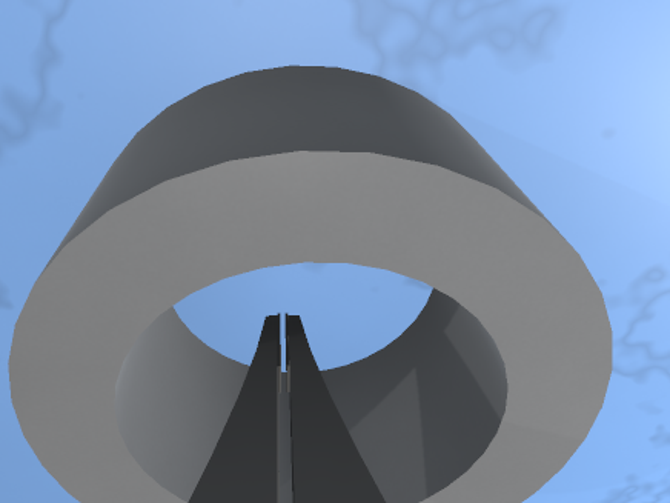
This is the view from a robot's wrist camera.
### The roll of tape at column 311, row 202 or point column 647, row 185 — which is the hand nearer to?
the roll of tape at column 311, row 202

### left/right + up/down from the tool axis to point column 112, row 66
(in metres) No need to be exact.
0.04 meters left and 0.05 meters up

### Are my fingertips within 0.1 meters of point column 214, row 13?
yep

